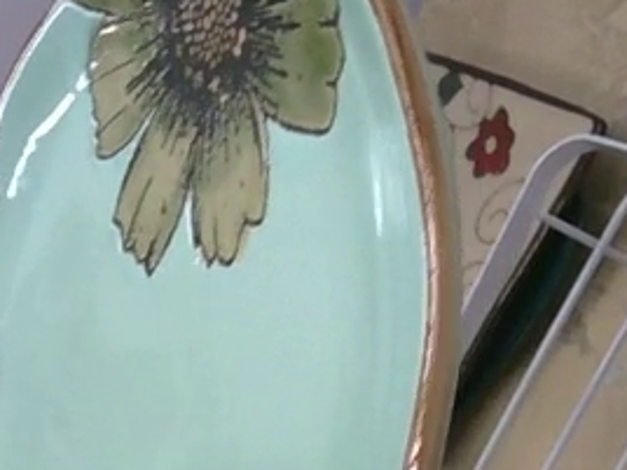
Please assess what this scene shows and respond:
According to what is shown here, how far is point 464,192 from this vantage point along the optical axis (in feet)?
1.927

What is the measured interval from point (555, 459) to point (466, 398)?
63mm

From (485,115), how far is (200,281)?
438 millimetres

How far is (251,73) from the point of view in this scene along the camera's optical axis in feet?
0.550

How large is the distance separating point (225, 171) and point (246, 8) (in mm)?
27

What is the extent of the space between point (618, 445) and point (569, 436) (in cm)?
2.9

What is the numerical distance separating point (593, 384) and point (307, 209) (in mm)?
358

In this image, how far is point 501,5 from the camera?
26.81 inches

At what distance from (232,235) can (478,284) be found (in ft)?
1.134

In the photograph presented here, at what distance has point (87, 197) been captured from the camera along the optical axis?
0.220 m

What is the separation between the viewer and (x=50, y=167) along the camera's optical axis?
0.236 m

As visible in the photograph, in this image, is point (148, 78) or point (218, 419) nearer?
point (218, 419)

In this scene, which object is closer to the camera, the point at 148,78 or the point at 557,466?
the point at 148,78

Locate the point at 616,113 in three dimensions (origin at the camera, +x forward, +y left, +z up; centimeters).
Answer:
(55.2, -15.5, 6.2)

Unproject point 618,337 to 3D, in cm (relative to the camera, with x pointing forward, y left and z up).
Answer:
(47.2, -13.6, -4.7)

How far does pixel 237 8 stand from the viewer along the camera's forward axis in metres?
0.172

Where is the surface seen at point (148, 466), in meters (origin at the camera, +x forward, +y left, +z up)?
(0.172, 0.029, -0.040)

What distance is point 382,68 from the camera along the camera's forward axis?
0.125 metres

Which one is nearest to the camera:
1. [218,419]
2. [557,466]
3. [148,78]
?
[218,419]

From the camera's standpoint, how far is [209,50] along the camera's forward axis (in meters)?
0.181

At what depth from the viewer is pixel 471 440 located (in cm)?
54.2

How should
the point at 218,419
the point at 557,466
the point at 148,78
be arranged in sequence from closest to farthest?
the point at 218,419, the point at 148,78, the point at 557,466
